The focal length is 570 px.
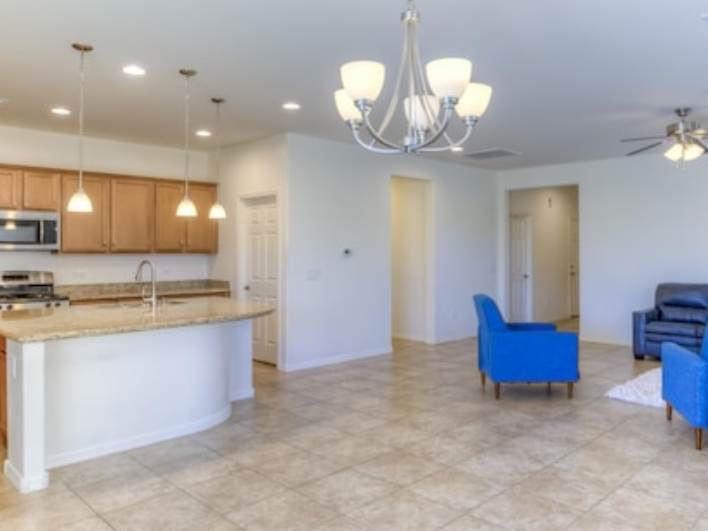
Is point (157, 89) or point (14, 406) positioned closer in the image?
point (14, 406)

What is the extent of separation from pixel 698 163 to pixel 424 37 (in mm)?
5428

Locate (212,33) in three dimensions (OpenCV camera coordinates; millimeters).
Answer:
(-875, -1447, 3566)

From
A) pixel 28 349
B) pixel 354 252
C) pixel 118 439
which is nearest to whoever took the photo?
pixel 28 349

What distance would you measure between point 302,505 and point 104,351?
1768 mm

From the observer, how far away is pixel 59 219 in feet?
20.6

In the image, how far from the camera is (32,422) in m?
3.45

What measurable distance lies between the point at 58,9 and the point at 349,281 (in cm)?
435

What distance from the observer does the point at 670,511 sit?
296cm

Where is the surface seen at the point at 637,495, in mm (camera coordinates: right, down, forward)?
(1599, 1291, 3151)

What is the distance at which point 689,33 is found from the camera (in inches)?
133

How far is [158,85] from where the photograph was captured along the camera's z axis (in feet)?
15.4

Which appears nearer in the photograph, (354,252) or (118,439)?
(118,439)

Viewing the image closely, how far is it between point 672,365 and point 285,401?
322 cm

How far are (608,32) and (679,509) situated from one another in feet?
9.12

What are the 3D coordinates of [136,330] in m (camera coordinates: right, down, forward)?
(-1.37, 0.41, 3.71)

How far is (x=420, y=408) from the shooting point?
492 cm

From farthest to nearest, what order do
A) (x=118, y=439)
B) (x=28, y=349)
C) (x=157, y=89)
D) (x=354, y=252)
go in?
(x=354, y=252)
(x=157, y=89)
(x=118, y=439)
(x=28, y=349)

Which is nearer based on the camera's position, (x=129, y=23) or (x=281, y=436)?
(x=129, y=23)

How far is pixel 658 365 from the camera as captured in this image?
6.58 meters

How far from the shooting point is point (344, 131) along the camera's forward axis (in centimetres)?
614

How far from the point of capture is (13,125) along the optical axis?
6.21 m

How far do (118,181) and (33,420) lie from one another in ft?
12.4
